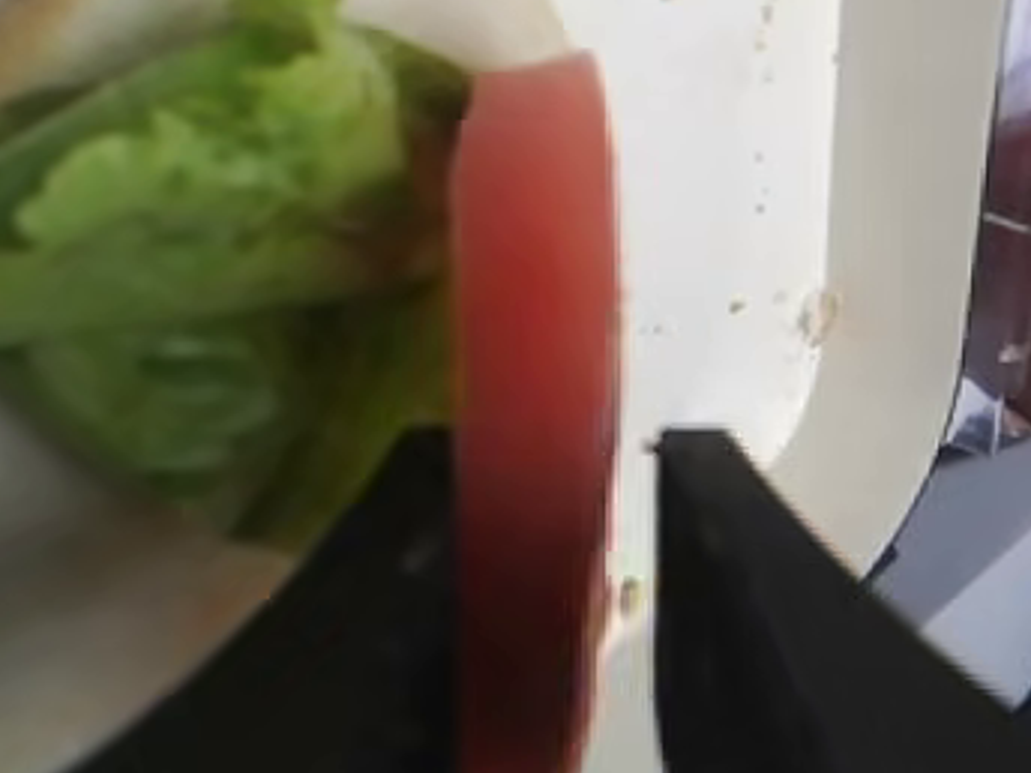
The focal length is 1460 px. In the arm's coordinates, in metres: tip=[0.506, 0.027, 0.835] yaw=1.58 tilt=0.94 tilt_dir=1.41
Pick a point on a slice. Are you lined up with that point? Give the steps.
Slice: at (525, 474)
Going straight down, the gripper lands at: (362, 428)
Gap right in the image: about -0.012 m (as if seen from straight overhead; perspective puts the point's pixel right of the landing spot)
Gap up in the image: about 0.016 m (as if seen from straight overhead; perspective puts the point's pixel below the landing spot)
Image right, in the arm's axes = (cos(yaw), sin(yaw)) = (cos(1.58), sin(1.58)) = (-0.009, 1.000)
Image up, in the arm's axes = (-sin(yaw), cos(yaw)) = (-1.000, -0.009)
Move = gap right * image right + gap up * image up = -0.012 * (-0.009, 1.000) + 0.016 * (-1.000, -0.009) = (-0.016, -0.012) m
New position = tip + move = (0.506, 0.027) + (-0.016, -0.012) = (0.490, 0.015) m
Length of the move = sqrt((-0.016)^2 + (-0.012)^2) = 0.02000 m
Lined up (within 0.02 m)? 0.02000 >= 0.02, so no
